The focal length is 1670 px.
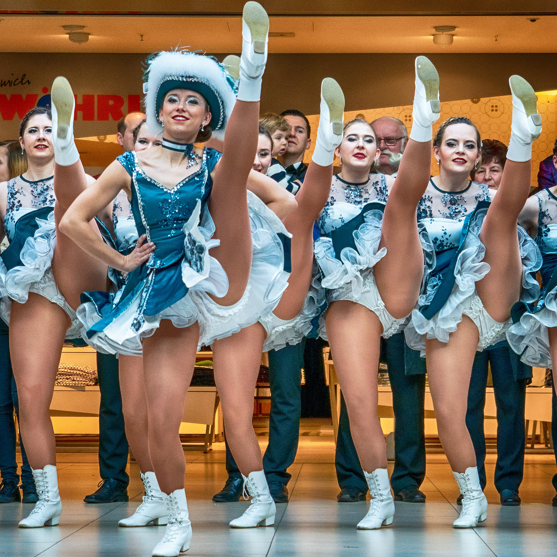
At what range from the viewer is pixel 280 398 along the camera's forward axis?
7.75 meters

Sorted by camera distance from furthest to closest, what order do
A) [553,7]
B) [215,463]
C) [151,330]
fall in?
1. [553,7]
2. [215,463]
3. [151,330]

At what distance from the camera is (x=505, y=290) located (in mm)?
6250

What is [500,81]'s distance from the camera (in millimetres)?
16984

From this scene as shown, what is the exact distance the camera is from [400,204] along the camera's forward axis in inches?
240

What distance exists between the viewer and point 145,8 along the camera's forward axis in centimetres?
1426

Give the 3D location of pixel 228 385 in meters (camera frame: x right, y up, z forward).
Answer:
(-0.19, -0.40, 6.29)

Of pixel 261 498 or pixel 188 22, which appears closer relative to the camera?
pixel 261 498

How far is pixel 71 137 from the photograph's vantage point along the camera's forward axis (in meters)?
5.82

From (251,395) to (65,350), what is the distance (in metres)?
5.54

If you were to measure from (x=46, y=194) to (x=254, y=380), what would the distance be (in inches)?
47.1

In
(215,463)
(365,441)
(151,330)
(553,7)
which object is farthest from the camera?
(553,7)

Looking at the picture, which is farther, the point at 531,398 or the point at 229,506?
the point at 531,398

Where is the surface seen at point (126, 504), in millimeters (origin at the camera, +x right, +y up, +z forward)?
(-675, -999, 7414)

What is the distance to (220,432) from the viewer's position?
45.2 feet

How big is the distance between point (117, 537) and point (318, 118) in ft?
36.0

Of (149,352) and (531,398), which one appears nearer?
(149,352)

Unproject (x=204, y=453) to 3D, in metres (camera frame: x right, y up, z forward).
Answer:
(-0.54, -1.26, 12.06)

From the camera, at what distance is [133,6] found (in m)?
14.2

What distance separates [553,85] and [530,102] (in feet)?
37.0

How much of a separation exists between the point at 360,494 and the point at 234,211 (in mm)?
2930

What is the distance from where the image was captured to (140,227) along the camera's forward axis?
529 cm

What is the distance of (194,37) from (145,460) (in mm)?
9930
